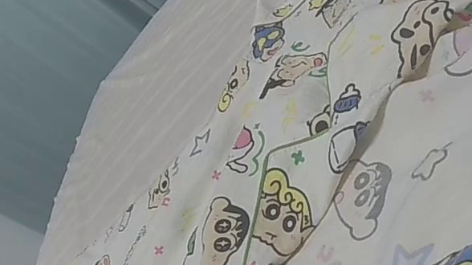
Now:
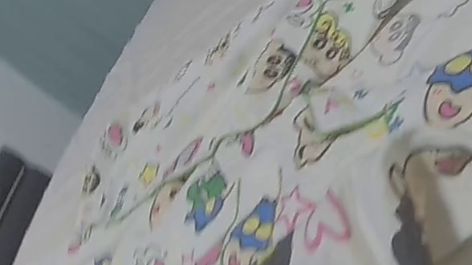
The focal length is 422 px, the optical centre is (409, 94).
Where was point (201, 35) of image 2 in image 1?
[140, 162]
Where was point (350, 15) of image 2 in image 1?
[302, 168]
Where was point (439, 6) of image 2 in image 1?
[411, 157]
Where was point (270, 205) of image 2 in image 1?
out of view
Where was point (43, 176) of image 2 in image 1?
out of view
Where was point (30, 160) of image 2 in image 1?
out of view
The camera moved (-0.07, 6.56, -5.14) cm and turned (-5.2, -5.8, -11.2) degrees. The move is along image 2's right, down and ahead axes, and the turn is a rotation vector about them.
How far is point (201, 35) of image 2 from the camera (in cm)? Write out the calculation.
Match in image 1: (140, 162)
Lens distortion: too large to triangulate
Depth ≈ 58.9 cm
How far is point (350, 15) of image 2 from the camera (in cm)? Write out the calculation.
Match in image 1: (302, 168)
Lens distortion: small
Corrected for the turn = (302, 168) rotated by (5.2, 5.8, 11.2) degrees = (339, 111)
Parallax in y = 111 − 15 = 96 px
Pixels from centre = 111 − 94 = 17 px
Depth = (focal length × move down − pixels from centre × move ahead) / parallax = (422 × 6.56 − 17 × (-5.14)) / 96 = (2768.32 − (-87.38)) / 96 = 2855.7 / 96 = 29.7 cm
